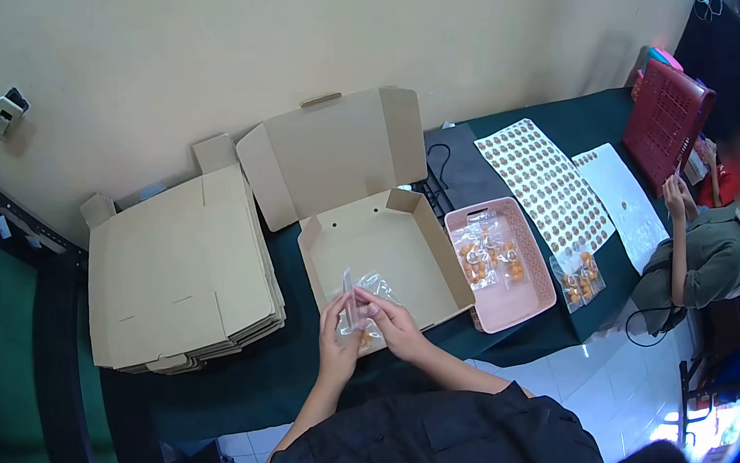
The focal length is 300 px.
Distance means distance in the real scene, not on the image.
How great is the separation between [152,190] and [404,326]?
2.308ft

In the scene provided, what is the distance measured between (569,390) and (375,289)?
142.2 cm

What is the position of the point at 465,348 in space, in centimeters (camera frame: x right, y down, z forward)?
(25.5, 30.7, 70.9)

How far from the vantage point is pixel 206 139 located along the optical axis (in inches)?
23.47

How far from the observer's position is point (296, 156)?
719 millimetres

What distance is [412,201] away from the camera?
2.592ft

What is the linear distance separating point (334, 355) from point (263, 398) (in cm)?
37.2

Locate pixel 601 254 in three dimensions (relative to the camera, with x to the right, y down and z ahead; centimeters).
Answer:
(74.0, 8.3, 72.4)

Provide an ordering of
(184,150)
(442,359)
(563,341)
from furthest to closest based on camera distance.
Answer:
(563,341)
(184,150)
(442,359)

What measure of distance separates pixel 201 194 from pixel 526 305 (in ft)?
2.840

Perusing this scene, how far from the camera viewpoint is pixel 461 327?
26.98 inches

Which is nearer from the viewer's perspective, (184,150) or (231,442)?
(184,150)

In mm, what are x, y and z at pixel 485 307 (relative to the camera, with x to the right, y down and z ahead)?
(298, 195, 704)

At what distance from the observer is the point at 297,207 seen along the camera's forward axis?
786 millimetres

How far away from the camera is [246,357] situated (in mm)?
616

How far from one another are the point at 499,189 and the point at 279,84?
0.664 m

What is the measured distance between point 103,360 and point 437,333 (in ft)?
2.532

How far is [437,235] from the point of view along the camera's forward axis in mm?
721

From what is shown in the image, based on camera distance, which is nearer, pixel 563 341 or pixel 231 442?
pixel 563 341

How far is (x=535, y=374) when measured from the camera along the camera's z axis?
125.6cm

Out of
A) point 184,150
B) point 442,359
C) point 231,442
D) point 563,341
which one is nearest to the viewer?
point 442,359

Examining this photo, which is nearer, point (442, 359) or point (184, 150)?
point (442, 359)

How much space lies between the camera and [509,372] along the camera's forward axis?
4.282ft
